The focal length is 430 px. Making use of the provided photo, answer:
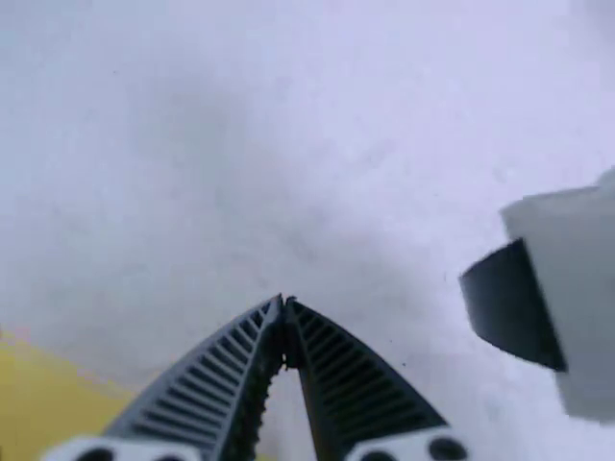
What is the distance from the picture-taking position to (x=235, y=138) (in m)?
0.191

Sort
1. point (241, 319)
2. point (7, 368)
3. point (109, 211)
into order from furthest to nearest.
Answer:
1. point (109, 211)
2. point (7, 368)
3. point (241, 319)

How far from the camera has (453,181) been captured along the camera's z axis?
207 mm

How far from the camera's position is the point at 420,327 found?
17.2cm

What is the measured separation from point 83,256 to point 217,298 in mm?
50

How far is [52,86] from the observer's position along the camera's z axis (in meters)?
0.182

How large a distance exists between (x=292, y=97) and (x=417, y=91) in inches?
2.63

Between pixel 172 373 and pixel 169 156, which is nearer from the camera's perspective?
pixel 172 373

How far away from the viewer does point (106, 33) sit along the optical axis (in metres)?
0.199

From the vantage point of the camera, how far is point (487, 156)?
21.7cm

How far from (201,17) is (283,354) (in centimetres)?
17.6

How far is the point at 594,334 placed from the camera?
6.5 cm

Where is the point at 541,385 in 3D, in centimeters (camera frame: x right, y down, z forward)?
(9.2, 6.0, 17.2)

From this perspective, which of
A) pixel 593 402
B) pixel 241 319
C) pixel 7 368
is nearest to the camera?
pixel 593 402

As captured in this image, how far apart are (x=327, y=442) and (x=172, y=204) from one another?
118 millimetres

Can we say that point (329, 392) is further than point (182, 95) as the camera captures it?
No

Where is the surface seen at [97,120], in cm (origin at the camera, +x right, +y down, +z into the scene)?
(-8.7, -4.7, 18.0)

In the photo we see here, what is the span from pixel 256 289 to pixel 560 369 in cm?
11.3

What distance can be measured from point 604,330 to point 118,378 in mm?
134

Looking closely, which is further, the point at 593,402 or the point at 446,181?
the point at 446,181

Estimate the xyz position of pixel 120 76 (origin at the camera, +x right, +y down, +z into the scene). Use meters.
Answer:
(-0.082, -0.069, 0.191)

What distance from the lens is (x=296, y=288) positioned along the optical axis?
0.169 meters

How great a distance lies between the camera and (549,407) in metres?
0.169
